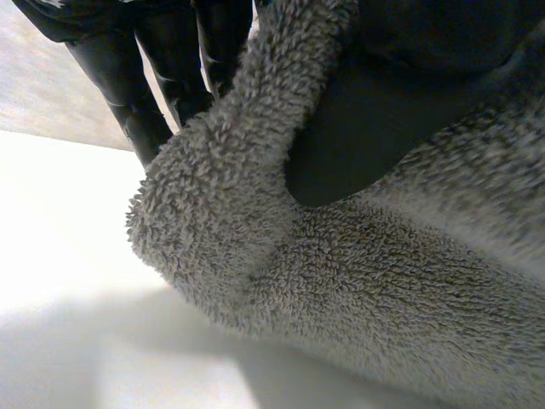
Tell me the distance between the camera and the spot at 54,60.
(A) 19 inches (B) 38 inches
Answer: A
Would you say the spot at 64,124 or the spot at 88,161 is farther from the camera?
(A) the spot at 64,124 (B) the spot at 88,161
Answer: A
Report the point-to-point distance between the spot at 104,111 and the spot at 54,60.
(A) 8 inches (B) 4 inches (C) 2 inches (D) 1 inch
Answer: B
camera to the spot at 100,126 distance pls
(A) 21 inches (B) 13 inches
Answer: A
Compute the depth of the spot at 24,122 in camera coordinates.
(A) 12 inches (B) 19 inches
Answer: B
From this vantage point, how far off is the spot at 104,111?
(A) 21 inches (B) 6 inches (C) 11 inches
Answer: A
